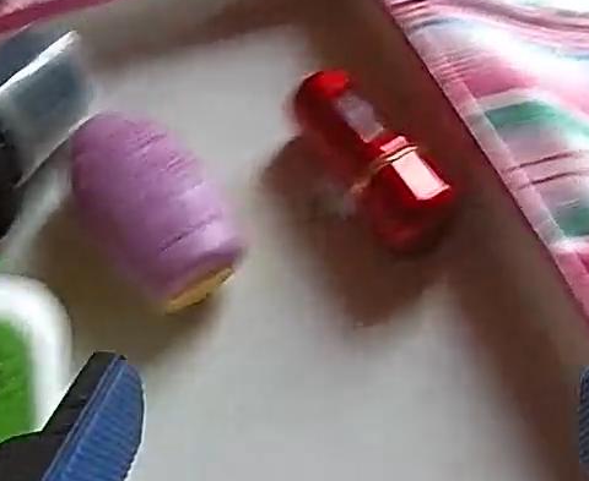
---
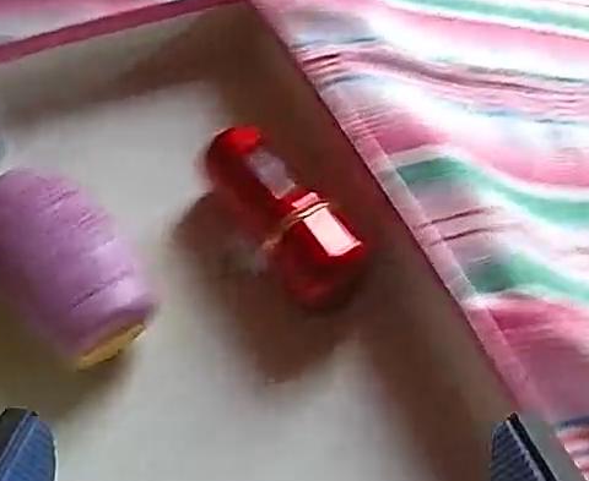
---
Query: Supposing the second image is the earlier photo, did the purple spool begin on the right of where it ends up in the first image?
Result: no
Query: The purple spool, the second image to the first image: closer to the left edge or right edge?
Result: right edge
